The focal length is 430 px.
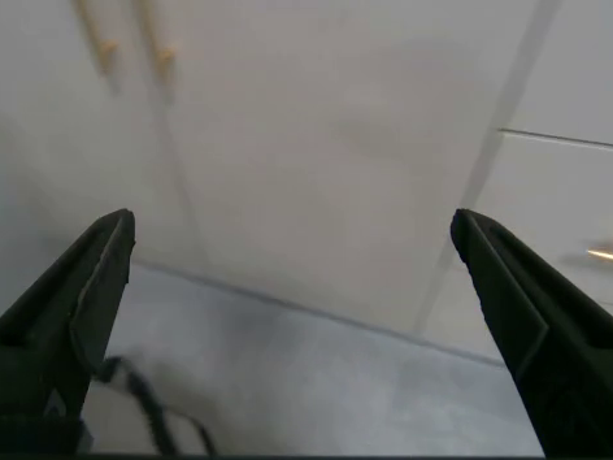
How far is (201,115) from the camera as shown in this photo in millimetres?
550

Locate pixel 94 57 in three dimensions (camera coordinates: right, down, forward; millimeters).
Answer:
(-272, -221, 520)

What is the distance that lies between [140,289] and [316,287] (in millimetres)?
403

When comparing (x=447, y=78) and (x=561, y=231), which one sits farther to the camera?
(x=561, y=231)

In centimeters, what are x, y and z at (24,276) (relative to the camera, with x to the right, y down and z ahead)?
(-64.7, 10.6, 91.4)

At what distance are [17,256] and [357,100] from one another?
839 millimetres

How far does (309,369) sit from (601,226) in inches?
20.30

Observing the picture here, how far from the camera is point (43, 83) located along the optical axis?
583 millimetres

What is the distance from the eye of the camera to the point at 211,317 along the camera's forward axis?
88.1 centimetres

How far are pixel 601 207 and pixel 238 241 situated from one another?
532mm

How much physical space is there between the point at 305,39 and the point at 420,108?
5.45 inches

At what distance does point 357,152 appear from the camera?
52.9 centimetres

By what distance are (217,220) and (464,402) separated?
1.759 ft

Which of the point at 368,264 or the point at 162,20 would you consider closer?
the point at 162,20

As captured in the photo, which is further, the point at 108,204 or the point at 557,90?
the point at 108,204

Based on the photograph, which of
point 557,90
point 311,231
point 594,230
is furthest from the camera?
point 311,231

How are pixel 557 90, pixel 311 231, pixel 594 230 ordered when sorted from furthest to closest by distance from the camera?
pixel 311 231, pixel 594 230, pixel 557 90

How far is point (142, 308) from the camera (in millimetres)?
897

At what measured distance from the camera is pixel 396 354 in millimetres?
822

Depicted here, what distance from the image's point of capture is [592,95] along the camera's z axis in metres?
0.406

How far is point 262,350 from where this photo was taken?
2.741ft

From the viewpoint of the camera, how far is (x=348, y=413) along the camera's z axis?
2.482 ft

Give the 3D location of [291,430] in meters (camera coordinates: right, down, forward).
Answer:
(-0.027, 0.351, 0.741)
